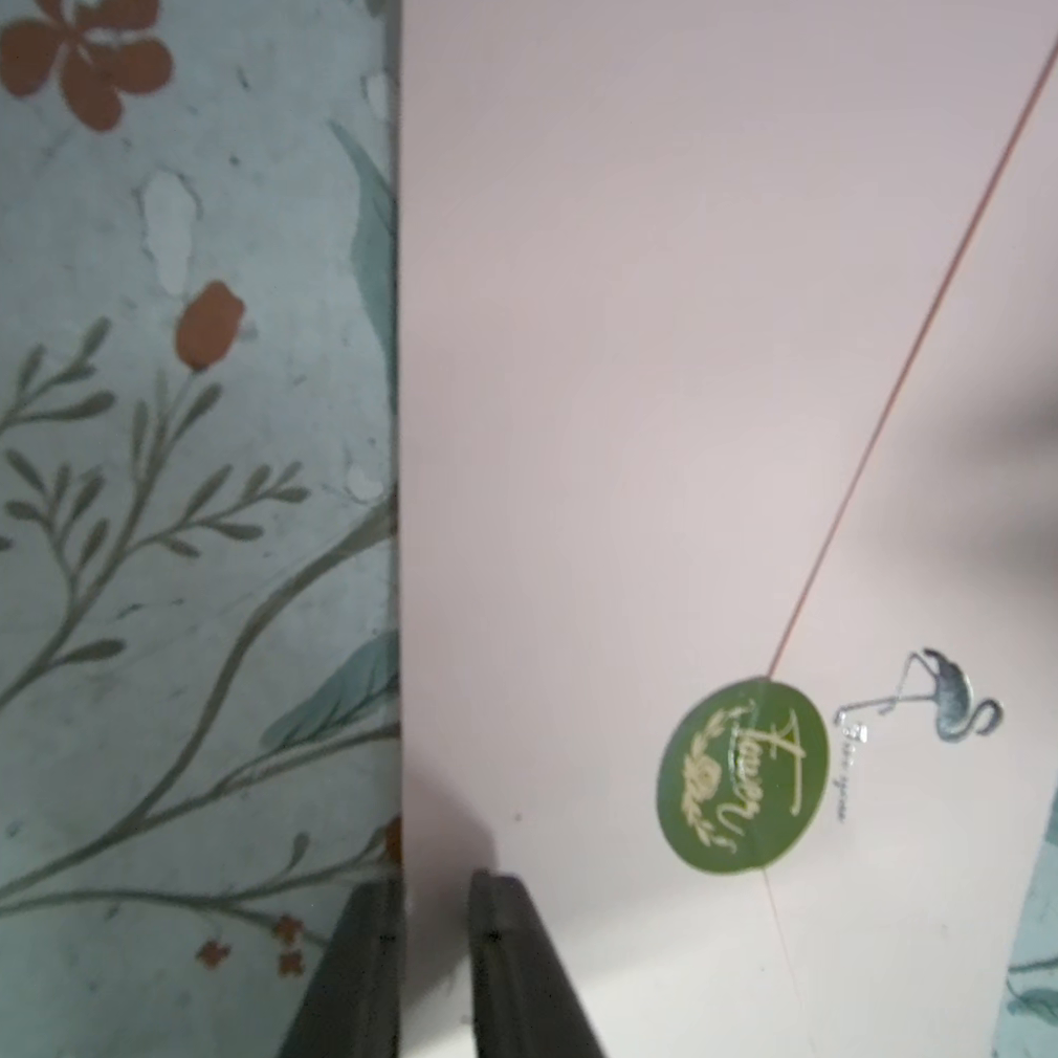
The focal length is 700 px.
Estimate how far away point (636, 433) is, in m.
0.089
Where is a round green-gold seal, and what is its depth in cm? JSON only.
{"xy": [746, 756], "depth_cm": 10.1}
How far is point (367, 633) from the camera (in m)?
0.086
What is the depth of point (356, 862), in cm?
9.0
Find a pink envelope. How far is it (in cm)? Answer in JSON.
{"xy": [780, 133], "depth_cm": 8.7}
